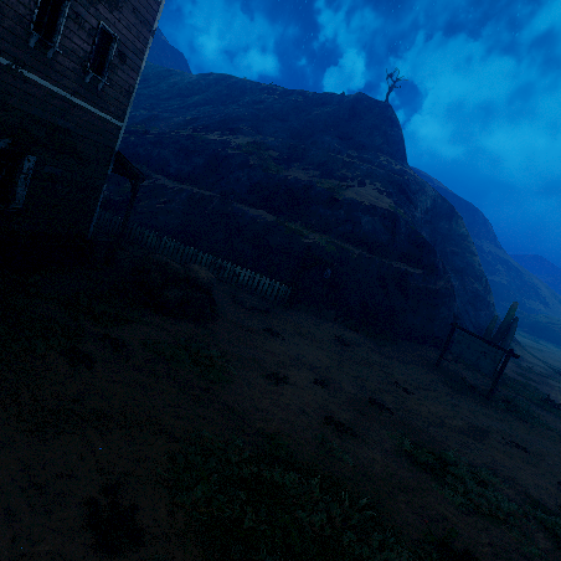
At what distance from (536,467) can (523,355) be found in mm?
28806

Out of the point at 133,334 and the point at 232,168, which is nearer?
the point at 133,334

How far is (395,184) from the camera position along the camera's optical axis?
116ft

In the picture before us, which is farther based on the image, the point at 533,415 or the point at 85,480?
the point at 533,415

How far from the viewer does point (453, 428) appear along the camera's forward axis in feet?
40.5

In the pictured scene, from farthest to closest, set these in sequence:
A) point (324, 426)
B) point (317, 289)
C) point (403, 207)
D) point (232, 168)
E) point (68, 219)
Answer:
point (403, 207) > point (232, 168) > point (317, 289) > point (68, 219) > point (324, 426)

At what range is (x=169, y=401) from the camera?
739 centimetres

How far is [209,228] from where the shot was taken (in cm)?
2252

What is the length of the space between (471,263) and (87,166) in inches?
1622

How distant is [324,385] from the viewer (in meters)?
11.3

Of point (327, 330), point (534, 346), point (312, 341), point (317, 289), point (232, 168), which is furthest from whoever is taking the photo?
point (534, 346)

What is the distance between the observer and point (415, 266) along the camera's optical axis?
84.7ft

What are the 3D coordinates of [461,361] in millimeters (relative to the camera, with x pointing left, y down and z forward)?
(-9519, 4275, 22875)

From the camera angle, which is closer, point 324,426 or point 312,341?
point 324,426

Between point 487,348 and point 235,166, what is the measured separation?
20.4 metres

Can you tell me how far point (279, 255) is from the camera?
70.3ft

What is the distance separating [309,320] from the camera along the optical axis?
1775 cm

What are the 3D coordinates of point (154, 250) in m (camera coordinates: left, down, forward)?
(6.33, -1.54, 19.17)

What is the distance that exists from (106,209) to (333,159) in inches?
814

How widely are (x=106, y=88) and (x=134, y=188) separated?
395 centimetres

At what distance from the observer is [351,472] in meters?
7.73

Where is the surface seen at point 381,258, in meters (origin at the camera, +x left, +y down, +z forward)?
(-5.73, -1.33, 23.81)

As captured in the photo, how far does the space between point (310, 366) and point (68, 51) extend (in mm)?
10909
